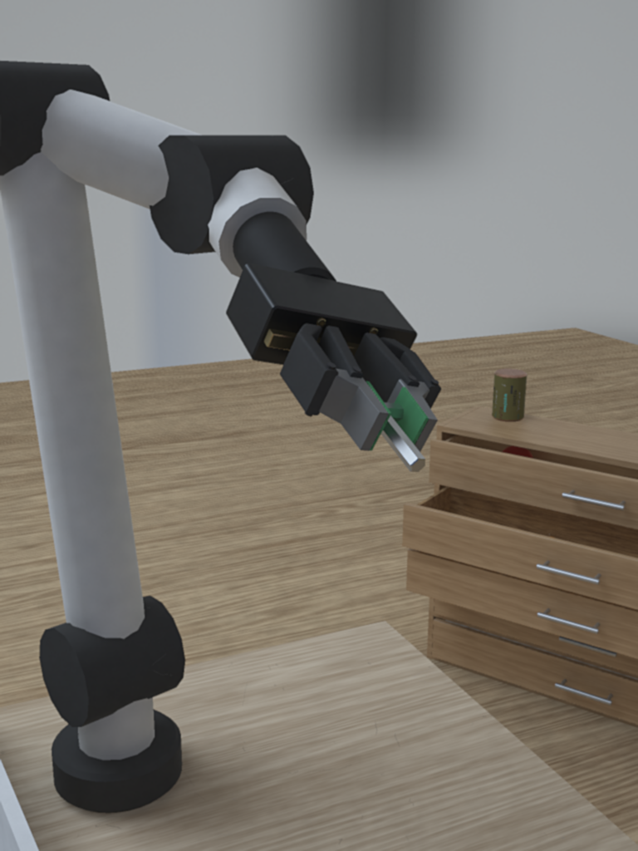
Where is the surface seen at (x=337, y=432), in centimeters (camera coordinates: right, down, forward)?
(7.9, 3.0, 423.7)

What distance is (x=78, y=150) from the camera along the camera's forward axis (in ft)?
2.251

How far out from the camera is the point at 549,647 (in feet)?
7.352

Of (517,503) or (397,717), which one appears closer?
(397,717)

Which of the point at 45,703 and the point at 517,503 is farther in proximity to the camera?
the point at 517,503

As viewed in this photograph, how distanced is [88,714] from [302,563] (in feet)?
7.381

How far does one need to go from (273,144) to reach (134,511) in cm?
278.3

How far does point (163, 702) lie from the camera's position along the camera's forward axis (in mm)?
921

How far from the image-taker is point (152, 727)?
31.61 inches

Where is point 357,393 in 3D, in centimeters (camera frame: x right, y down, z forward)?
(1.9, -1.6, 49.6)

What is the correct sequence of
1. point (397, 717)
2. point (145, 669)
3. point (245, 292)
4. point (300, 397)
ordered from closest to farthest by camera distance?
1. point (300, 397)
2. point (245, 292)
3. point (145, 669)
4. point (397, 717)

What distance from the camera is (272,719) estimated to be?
0.896 metres

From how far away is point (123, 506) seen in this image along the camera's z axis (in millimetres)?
758

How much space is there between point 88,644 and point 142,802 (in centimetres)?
13.6

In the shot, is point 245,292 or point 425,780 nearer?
point 245,292

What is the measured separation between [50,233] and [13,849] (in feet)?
1.352

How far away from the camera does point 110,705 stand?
75.1 cm

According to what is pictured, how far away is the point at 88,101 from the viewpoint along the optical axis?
27.27 inches

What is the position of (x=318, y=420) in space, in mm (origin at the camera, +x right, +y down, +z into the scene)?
(-2, -20, 4400)

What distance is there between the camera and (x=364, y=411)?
491mm

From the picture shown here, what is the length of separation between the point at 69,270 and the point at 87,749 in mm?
369

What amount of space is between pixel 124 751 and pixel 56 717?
5.62 inches

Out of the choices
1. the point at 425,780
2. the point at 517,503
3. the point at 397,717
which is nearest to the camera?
the point at 425,780
